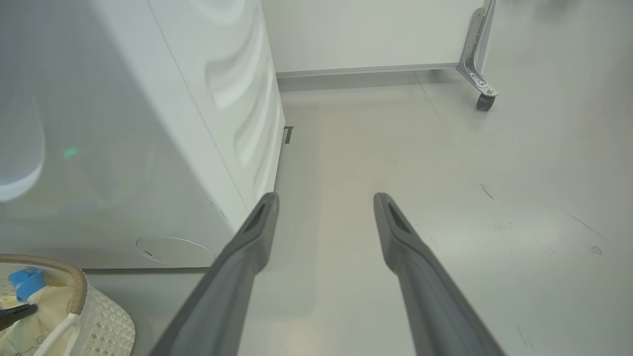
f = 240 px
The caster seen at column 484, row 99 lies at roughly 71 centimeters from the camera.
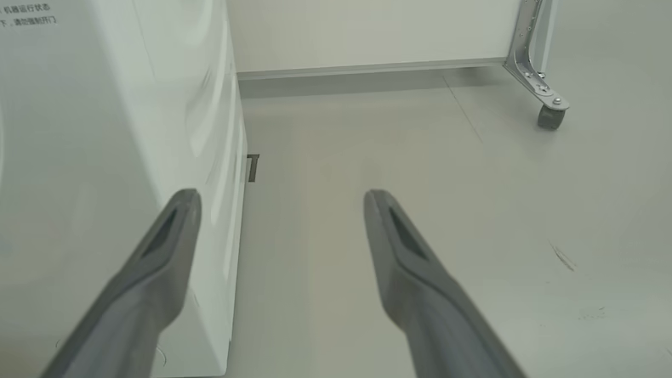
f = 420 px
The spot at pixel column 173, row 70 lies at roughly 33 centimeters from the camera.
